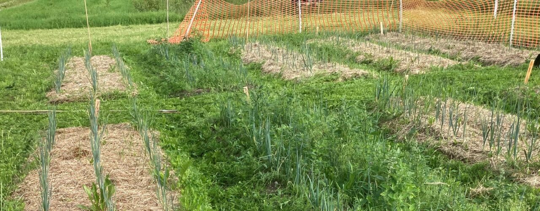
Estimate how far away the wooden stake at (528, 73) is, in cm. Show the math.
Opposite edges: (532, 59), (525, 84)
Actual span ≈ 26.8 cm
Span in the image = √((532 − 525)² + (84 − 59)²) = 26 px
Focal length ≈ 510 px
Distance from the camera = focal length × actual span ÷ span in the image = 510 × 26.8 ÷ 26 = 525.7 cm
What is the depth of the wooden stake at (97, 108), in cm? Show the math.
Opposite edges: (98, 98), (96, 117)
Actual span ≈ 15.9 cm
Span in the image = √((98 − 96)² + (117 − 98)²) = 19 px
Distance from the camera = focal length × actual span ÷ span in the image = 510 × 15.9 ÷ 19 = 426.8 cm
